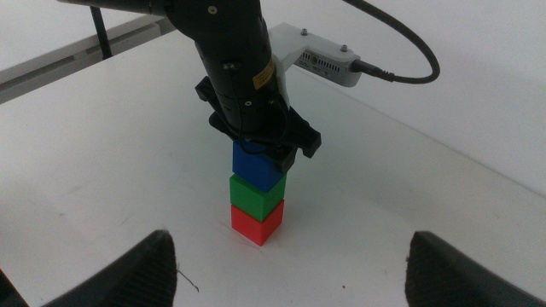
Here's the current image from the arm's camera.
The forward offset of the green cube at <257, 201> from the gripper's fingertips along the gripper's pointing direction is 31 cm.
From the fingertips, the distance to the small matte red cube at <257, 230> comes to 38 cm.
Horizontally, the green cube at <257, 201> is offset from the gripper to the left.
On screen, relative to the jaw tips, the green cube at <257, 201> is higher.
